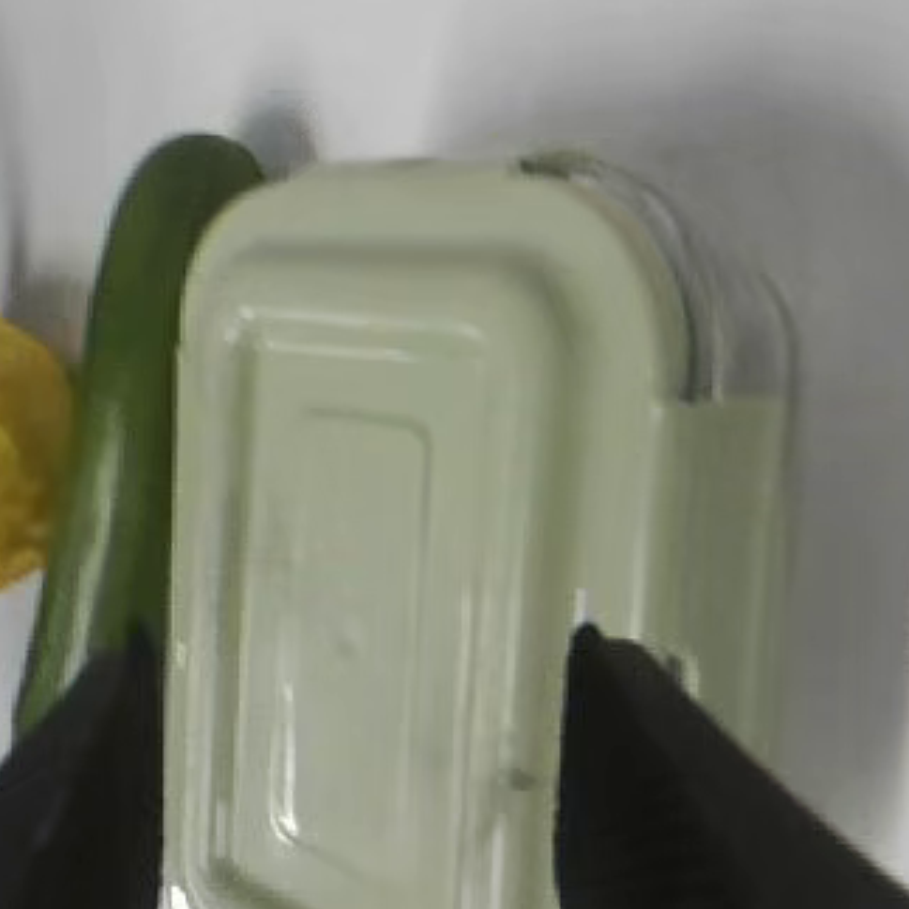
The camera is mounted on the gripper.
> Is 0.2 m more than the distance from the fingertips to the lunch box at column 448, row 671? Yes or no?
yes
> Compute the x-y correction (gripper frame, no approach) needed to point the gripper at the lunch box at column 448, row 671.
right 0.013 m / down 0.032 m
